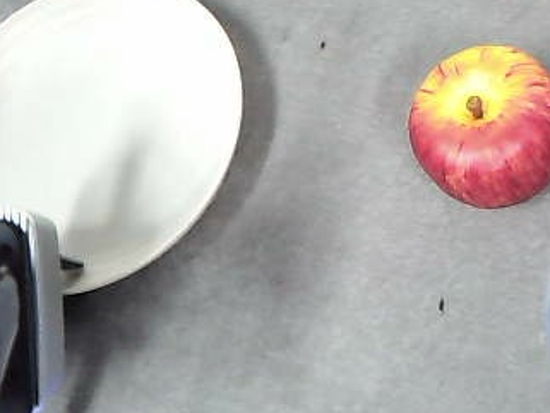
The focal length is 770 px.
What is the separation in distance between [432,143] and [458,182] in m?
0.021

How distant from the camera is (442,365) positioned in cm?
36.5

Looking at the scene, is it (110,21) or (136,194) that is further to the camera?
(110,21)

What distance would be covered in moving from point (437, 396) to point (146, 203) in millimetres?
190

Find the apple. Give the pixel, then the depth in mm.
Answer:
(490, 127), 328 mm

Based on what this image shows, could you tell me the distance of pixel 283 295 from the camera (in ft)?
1.312

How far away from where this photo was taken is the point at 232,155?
41.5 cm

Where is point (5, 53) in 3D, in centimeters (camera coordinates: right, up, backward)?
(-17.6, 10.0, -50.5)

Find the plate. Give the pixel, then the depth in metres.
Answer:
(89, 119), 0.475 metres

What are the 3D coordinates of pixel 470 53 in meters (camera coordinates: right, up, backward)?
(0.088, 0.069, -0.343)

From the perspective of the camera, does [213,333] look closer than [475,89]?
No

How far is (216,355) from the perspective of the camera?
15.76 inches

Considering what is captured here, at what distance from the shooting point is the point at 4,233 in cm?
31.9

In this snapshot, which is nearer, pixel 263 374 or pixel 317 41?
pixel 263 374

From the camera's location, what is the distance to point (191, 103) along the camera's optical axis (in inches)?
17.82

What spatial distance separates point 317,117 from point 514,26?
0.386 feet

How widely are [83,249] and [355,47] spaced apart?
0.193 metres

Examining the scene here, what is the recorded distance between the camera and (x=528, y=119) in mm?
322

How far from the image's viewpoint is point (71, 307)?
17.14 inches
